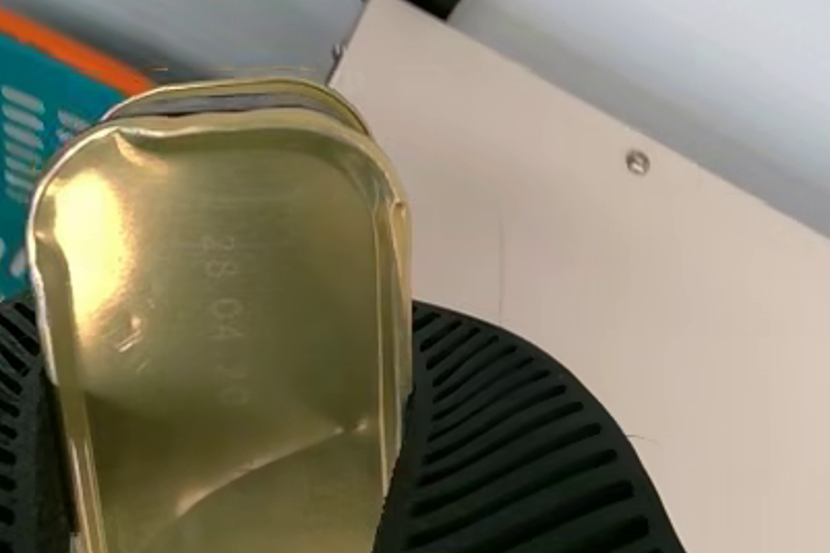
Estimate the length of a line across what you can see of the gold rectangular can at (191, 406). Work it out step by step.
Real size ≈ 4.5 cm
Edge pixels: (63, 416), (408, 390)
Size in the image = √((408 − 63)² + (416 − 390)²) = 346 px
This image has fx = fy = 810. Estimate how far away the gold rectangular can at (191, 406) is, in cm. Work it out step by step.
Distance = focal length × real size / size in the image = 810 × 4.5 / 346 = 10.5 cm
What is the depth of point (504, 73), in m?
0.436
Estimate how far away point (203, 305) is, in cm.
10.2
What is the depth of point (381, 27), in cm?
42.4
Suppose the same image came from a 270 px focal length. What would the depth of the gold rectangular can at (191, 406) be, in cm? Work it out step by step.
Distance = focal length × real size / size in the image = 270 × 4.5 / 346 = 3.5 cm
